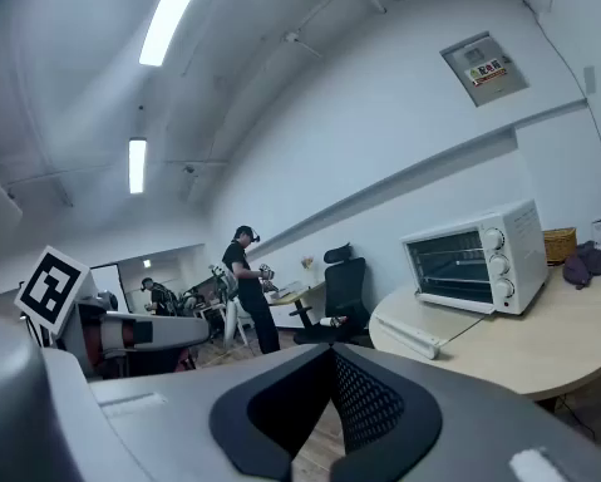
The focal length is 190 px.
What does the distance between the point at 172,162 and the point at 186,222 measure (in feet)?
5.417

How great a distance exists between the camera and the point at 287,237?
2.437 m

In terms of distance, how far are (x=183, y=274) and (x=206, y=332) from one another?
195.39 inches

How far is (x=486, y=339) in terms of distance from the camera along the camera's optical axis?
0.266 metres

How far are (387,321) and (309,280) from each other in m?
1.801

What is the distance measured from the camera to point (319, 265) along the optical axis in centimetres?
212.4

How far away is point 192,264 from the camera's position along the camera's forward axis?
4410 mm

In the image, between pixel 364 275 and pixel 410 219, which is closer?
pixel 410 219

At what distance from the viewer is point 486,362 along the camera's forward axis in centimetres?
21.5

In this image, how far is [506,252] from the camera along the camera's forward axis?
0.260m

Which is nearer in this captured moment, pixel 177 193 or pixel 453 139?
pixel 453 139

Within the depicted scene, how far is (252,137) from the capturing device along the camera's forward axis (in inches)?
99.36

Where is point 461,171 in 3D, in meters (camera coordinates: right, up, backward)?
(1.119, 0.527, -1.023)

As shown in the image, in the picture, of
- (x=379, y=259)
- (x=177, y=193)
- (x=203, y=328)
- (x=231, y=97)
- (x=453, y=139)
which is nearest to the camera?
(x=203, y=328)

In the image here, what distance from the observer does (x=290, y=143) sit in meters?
2.015

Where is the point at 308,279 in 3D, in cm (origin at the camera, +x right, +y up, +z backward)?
(8.6, -46.7, -228.9)

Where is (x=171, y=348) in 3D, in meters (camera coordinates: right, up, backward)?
(-0.122, -0.094, -0.146)

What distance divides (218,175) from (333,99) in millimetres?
2612

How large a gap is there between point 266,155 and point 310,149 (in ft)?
2.490

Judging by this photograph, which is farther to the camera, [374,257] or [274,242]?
[274,242]

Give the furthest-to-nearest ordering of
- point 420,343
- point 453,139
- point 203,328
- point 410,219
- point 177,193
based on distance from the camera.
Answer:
1. point 177,193
2. point 410,219
3. point 453,139
4. point 420,343
5. point 203,328

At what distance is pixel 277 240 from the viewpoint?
2583 millimetres

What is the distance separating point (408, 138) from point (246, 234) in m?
1.746
